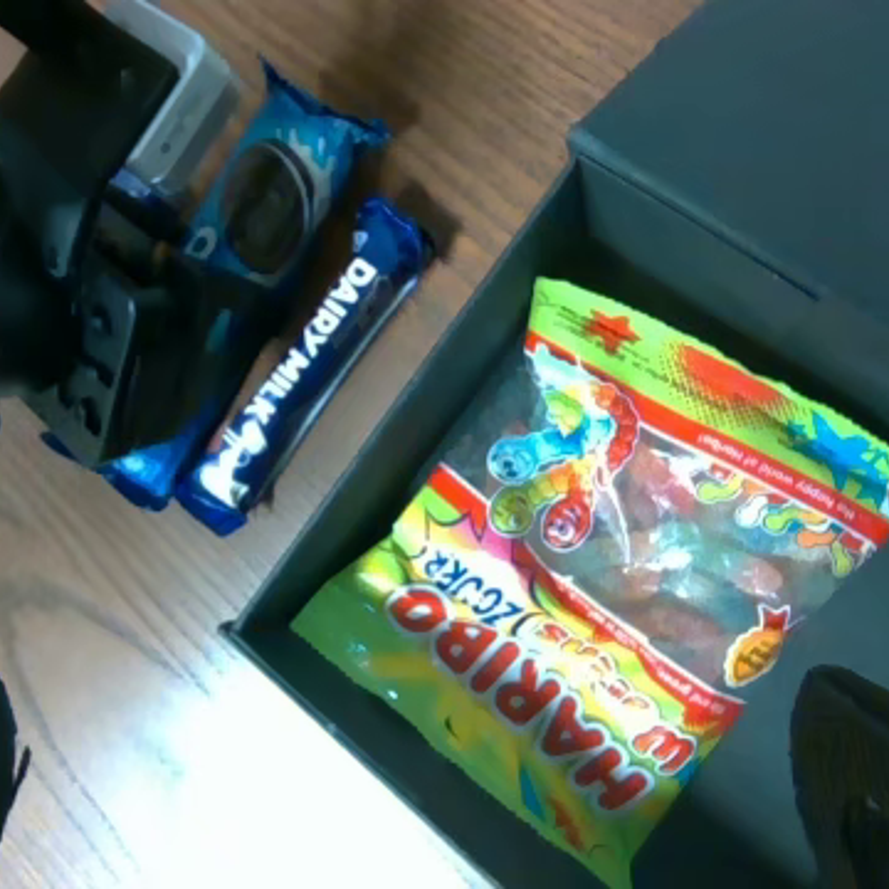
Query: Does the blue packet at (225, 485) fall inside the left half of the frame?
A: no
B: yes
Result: B
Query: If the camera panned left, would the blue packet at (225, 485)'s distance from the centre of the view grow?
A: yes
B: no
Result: B
